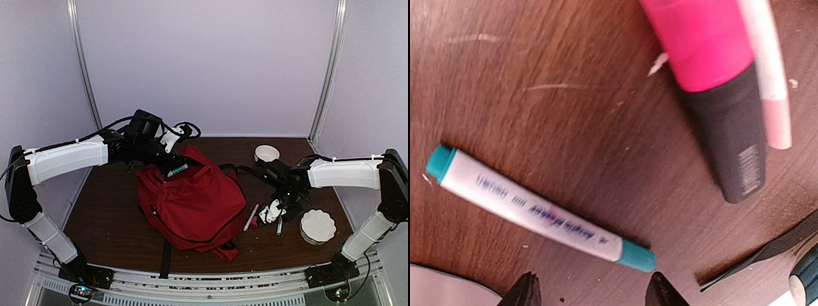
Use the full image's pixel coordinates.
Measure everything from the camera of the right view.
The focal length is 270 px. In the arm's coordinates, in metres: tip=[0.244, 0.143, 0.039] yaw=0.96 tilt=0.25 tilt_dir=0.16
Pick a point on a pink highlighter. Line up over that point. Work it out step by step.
Pink highlighter: pixel (710, 74)
Spot straight below the gripper: (583, 244)
Error right in the picture ≈ 0.036 m
Error up in the picture ≈ 0.074 m
Picture right, in the arm's axes = (cos(yaw), sin(yaw)) = (cos(0.96), sin(0.96)) = (0.574, 0.819)
Picture up, in the arm's axes = (-sin(yaw), cos(yaw)) = (-0.819, 0.574)
Move = error right × picture right + error up × picture up = 0.036 × (0.574, 0.819) + 0.074 × (-0.819, 0.574) = (-0.040, 0.072) m
New position = tip + move = (0.244, 0.143) + (-0.040, 0.072) = (0.204, 0.215) m
Length of the move = √((-0.040)² + 0.072²) = 0.082 m
Lined up to begin with (within 0.02 m)? 0.082 ≥ 0.02, so no
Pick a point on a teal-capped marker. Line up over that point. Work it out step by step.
Teal-capped marker: pixel (540, 215)
Spot straight below the gripper: (583, 244)
Error right in the picture ≈ -0.015 m
Error up in the picture ≈ 0.020 m
Picture right, in the arm's axes = (cos(yaw), sin(yaw)) = (cos(0.96), sin(0.96)) = (0.574, 0.819)
Picture up, in the arm's axes = (-sin(yaw), cos(yaw)) = (-0.819, 0.574)
Move = error right × picture right + error up × picture up = -0.015 × (0.574, 0.819) + 0.020 × (-0.819, 0.574) = (-0.025, -0.001) m
New position = tip + move = (0.244, 0.143) + (-0.025, -0.001) = (0.219, 0.142) m
Length of the move = √((-0.025)² + (-0.001)²) = 0.025 m
Lined up to begin with (within 0.02 m)? 0.025 ≥ 0.02, so no
